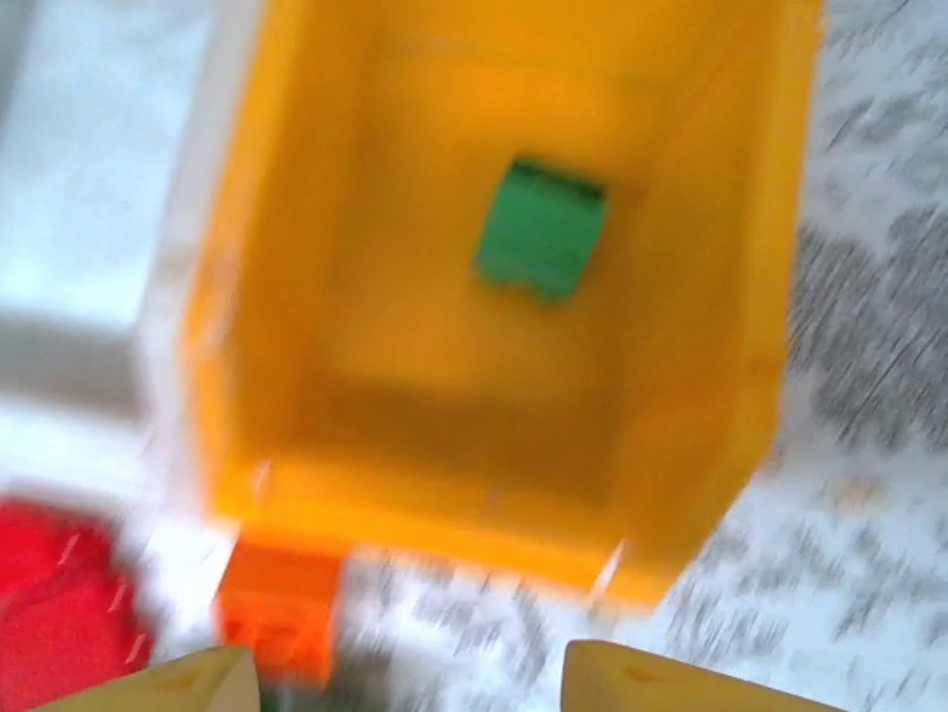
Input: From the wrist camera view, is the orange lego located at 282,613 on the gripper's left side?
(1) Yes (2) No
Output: 1
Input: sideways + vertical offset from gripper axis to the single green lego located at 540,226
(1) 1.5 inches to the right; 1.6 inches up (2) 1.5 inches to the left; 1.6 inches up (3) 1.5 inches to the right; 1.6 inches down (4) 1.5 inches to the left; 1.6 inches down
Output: 1
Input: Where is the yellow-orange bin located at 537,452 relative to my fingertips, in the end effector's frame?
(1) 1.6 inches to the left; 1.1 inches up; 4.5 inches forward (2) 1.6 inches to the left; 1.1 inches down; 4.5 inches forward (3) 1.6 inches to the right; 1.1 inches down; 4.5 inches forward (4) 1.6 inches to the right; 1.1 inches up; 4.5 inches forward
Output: 3
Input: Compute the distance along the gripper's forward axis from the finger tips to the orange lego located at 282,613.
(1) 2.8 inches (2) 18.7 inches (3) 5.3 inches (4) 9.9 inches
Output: 1
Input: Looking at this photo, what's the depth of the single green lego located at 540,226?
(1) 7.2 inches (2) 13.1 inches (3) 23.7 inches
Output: 1
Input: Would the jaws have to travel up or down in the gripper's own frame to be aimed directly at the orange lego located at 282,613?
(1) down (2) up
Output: 1
